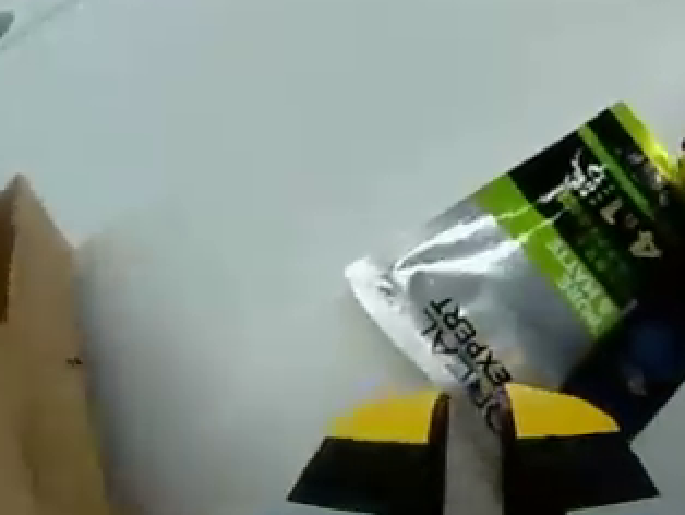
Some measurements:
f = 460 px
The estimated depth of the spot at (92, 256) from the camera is 7.2 inches.
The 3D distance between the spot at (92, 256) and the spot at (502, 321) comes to 6.8 inches.
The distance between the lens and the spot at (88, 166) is 7.8 inches.
